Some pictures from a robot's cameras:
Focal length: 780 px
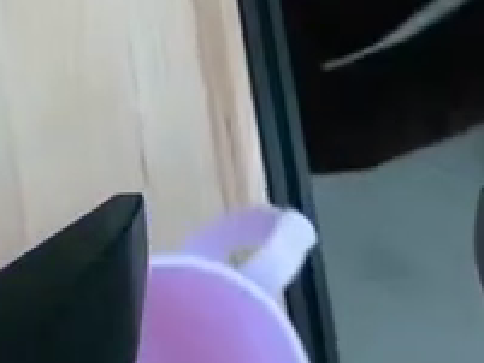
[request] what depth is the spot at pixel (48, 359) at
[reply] 7.0 cm.
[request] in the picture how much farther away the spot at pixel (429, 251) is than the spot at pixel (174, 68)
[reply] 110.0 cm.
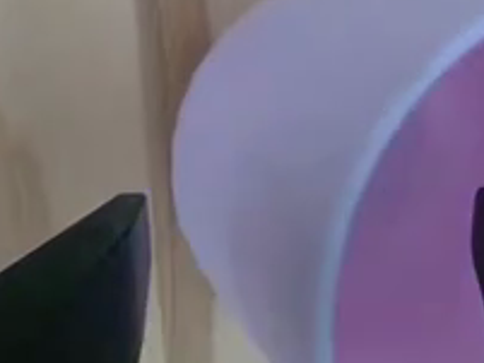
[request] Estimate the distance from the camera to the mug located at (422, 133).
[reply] 18.7 cm.
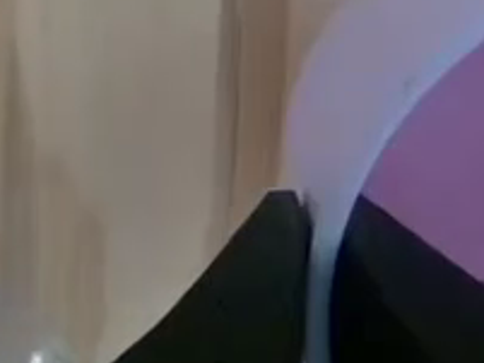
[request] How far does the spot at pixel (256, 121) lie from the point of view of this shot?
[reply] 18.1 cm.
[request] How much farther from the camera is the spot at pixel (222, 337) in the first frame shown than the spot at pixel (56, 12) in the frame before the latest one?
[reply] 6.1 cm.
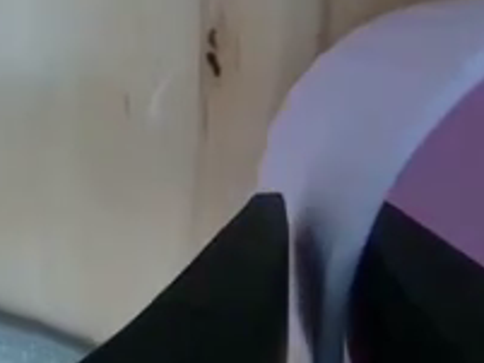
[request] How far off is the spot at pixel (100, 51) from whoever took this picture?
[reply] 16.5 cm.
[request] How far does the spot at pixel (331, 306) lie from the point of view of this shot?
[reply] 9.0 cm.
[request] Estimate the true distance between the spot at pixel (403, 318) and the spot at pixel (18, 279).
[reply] 11.6 cm.
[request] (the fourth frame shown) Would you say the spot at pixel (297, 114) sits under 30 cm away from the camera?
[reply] Yes.
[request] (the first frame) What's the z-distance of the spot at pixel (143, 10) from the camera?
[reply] 29.9 cm.
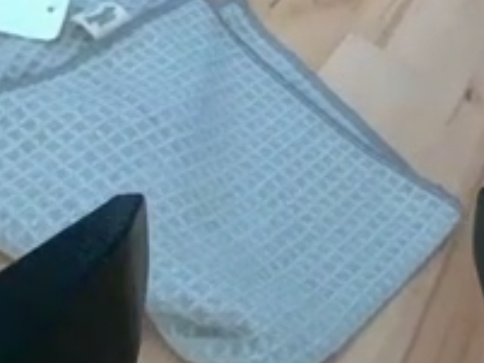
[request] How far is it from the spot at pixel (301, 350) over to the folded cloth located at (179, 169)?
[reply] 8.8 cm.
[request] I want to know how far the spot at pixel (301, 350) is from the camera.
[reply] 29.3 cm.
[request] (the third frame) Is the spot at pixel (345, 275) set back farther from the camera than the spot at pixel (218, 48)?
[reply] No.
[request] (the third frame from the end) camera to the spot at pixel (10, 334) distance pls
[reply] 17.5 cm.
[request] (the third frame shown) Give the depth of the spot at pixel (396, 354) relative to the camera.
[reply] 7.2 cm.
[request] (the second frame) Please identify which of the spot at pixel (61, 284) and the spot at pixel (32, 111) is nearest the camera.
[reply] The spot at pixel (61, 284).
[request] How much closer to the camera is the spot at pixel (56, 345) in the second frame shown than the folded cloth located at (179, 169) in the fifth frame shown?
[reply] 25.5 cm.
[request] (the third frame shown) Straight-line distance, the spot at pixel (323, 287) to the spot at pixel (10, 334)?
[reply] 10.6 cm.
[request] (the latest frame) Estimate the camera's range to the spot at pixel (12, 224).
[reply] 29.7 cm.
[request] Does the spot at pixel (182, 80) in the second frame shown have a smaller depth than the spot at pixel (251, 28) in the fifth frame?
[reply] Yes.
